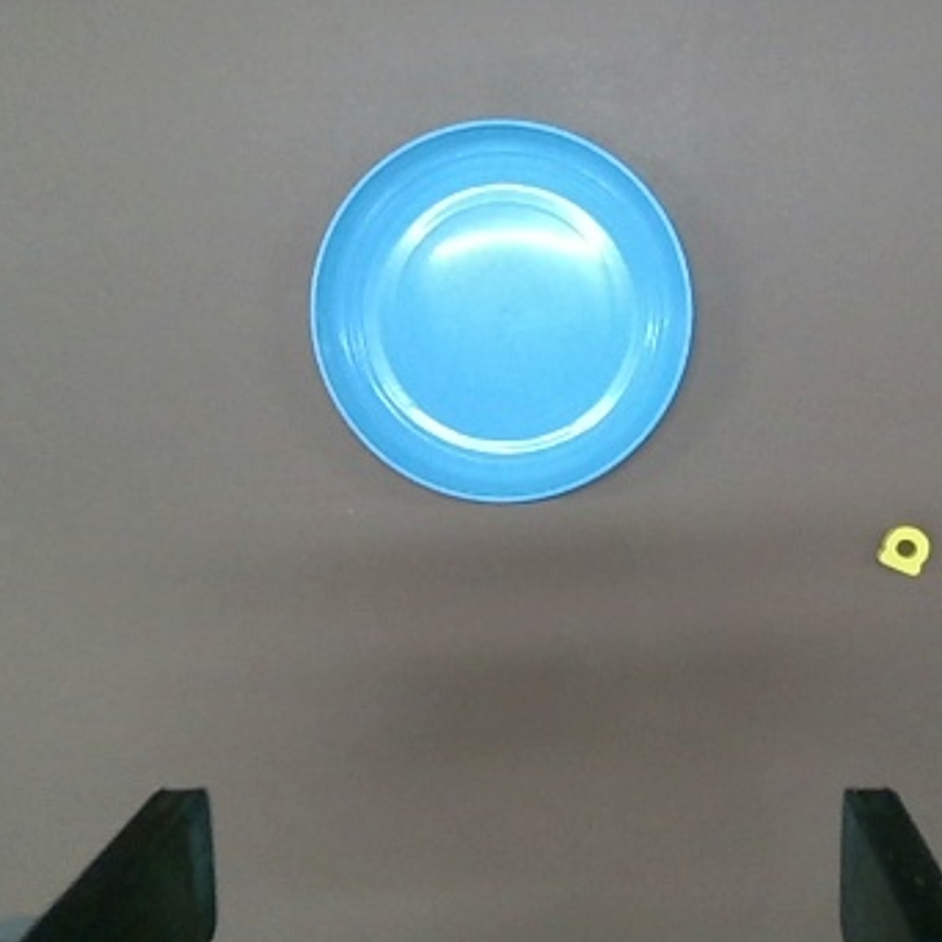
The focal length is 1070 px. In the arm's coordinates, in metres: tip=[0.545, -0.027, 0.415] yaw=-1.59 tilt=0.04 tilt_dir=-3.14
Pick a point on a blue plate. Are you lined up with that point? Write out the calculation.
Blue plate: pixel (499, 274)
Going straight down, the gripper lands at: (578, 424)
Error right in the image: about -0.041 m
Error up in the image: about 0.081 m
Image right, in the arm's axes = (cos(yaw), sin(yaw)) = (cos(-1.59), sin(-1.59)) = (-0.019, -1.000)
Image up, in the arm's axes = (-sin(yaw), cos(yaw)) = (1.000, -0.019)
Move = error right * image right + error up * image up = -0.041 * (-0.019, -1.000) + 0.081 * (1.000, -0.019) = (0.082, 0.039) m
New position = tip + move = (0.545, -0.027) + (0.082, 0.039) = (0.627, 0.012) m
Length of the move = sqrt(0.082^2 + 0.039^2) = 0.091 m
Lined up (within 0.02 m)? 0.091 >= 0.02, so no
